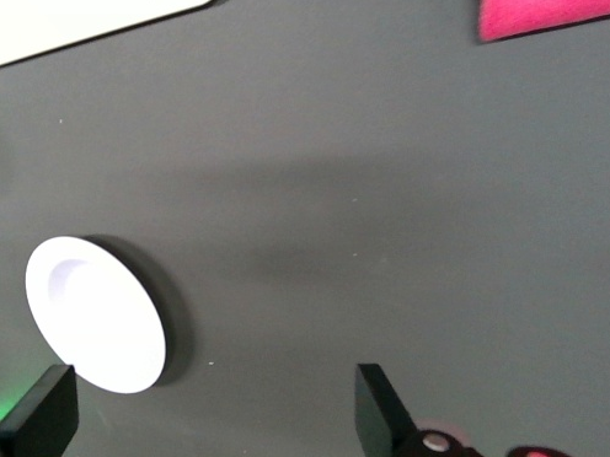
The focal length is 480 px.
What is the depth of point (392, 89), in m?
0.370
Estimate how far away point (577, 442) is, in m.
0.403
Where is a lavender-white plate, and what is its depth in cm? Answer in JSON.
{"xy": [97, 313], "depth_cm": 62.0}
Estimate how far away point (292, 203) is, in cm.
44.5
